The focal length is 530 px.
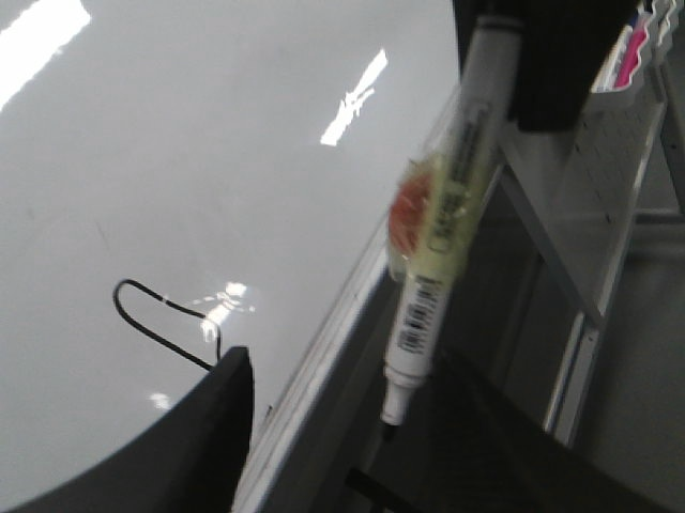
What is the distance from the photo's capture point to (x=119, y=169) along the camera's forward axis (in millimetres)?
291

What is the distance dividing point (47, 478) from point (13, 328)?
70 millimetres

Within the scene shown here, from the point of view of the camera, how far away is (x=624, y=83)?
0.527 m

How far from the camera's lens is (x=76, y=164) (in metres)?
0.284

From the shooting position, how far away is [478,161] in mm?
145

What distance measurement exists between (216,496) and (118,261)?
212 mm

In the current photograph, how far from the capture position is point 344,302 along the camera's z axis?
0.304 meters

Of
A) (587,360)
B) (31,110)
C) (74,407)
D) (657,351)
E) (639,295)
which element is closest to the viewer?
(74,407)

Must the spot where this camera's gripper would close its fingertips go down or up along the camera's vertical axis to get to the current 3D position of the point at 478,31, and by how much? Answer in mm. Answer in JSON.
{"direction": "up", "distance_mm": 89}

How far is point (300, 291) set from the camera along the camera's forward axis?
0.988 feet

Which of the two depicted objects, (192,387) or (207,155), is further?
(207,155)

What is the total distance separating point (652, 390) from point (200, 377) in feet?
3.233

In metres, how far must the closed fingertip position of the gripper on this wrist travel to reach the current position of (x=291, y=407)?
0.171

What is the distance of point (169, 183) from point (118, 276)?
5.9 centimetres

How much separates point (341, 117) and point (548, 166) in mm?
316

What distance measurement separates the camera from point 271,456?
26.5 centimetres

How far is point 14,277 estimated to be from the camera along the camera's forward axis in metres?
0.258

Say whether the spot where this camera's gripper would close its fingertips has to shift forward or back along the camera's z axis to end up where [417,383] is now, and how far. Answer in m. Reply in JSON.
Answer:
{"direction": "forward", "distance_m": 0.042}

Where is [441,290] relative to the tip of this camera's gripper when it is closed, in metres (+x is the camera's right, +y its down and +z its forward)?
(0.029, -0.017, 0.036)

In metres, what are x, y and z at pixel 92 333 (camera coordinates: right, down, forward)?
(-0.123, 0.048, 0.261)

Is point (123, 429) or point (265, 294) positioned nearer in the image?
point (123, 429)

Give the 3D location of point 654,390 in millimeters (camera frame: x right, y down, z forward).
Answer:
(574, 287, 983)

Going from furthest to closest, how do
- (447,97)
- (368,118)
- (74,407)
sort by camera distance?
1. (447,97)
2. (368,118)
3. (74,407)

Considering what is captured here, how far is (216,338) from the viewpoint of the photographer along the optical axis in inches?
10.97

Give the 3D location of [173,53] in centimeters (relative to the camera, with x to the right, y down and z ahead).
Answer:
(-10.3, -11.0, 32.4)

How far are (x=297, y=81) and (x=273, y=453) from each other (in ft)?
0.737

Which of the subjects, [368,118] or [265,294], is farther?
[368,118]
